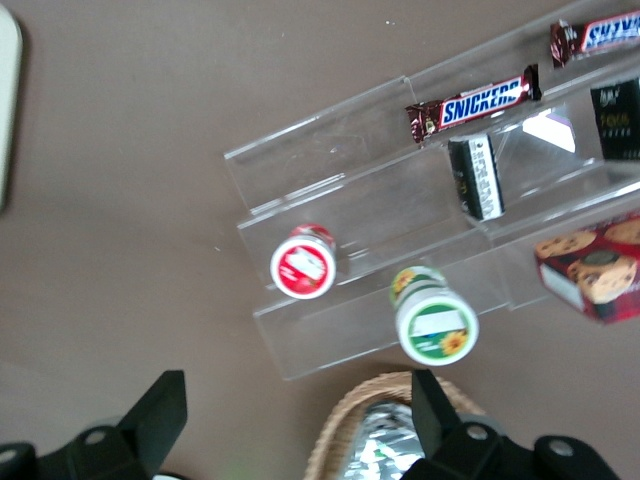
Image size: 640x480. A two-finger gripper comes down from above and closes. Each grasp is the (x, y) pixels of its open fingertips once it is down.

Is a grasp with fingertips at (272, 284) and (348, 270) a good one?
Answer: Yes

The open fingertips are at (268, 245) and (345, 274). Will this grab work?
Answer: Yes

